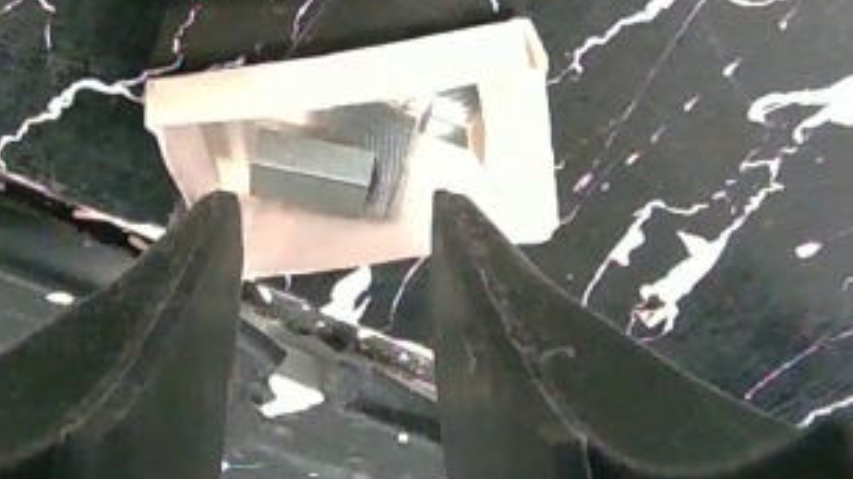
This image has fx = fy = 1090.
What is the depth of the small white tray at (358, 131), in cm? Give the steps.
Physical size ~ 5.3 cm
Opposite edges: (173, 179), (548, 124)
Size in pixels = sqrt((548 - 173)**2 + (179 - 124)**2) = 379 px
Depth = focal length * physical size / size in pixels = 1090 * 5.3 / 379 = 15.2 cm
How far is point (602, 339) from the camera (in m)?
0.10
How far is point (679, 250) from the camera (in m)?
0.18
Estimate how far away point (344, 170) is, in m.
0.15
